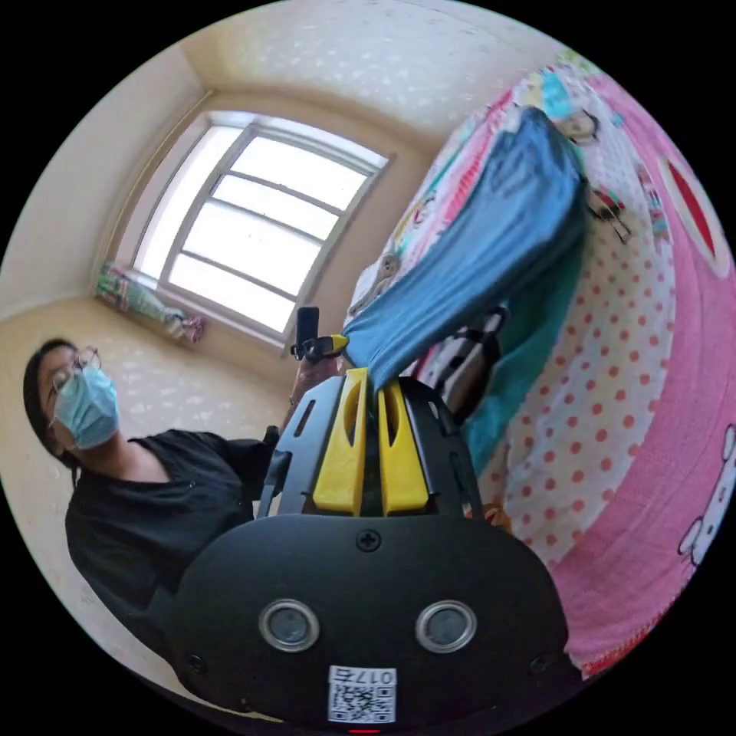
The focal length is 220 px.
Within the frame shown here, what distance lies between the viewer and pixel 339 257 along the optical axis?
1.62 metres

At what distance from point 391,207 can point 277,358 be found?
163.6 cm

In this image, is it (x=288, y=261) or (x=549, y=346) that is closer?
(x=549, y=346)

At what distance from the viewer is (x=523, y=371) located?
19.1cm

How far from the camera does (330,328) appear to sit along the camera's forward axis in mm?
1854

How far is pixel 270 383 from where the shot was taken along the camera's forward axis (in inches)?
71.18

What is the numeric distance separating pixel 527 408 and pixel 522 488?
7.7 cm

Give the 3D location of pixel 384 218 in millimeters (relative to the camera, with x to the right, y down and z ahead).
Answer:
(171, -1328, 1521)

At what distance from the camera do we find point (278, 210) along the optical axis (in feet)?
5.09

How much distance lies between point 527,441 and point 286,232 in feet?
7.25

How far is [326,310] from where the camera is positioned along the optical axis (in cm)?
178.4

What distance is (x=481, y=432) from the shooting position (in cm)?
21.4

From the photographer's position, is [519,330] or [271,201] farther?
[271,201]

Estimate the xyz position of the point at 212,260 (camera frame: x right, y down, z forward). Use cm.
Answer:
(-143.8, -110.5, 155.9)

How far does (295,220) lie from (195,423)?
6.083 feet

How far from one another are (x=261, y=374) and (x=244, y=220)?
58.59 inches

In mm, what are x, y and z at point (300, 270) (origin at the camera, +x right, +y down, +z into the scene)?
(-591, -983, 1790)

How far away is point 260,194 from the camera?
145.2 cm

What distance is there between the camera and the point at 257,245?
5.364 ft

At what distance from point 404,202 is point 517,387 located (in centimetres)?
199.3

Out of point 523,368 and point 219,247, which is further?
point 219,247
